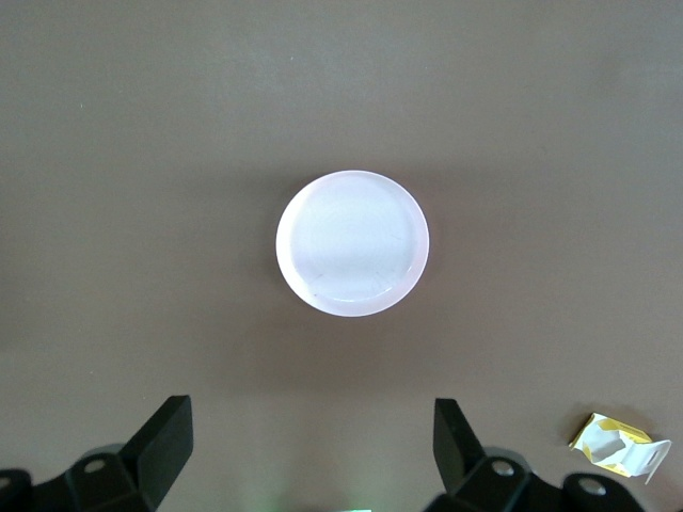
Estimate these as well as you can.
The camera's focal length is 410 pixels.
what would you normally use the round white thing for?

serving or holding food

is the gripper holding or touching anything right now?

Nothing, the gripper is empty

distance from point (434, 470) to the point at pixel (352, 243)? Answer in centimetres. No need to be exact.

39 cm

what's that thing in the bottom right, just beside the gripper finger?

It's a crumpled white and yellow piece of packaging or wrapper.

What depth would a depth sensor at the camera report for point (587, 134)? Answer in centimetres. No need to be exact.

48 cm

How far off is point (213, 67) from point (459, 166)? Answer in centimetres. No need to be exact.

30 cm

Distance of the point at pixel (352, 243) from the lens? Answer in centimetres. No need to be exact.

51 cm

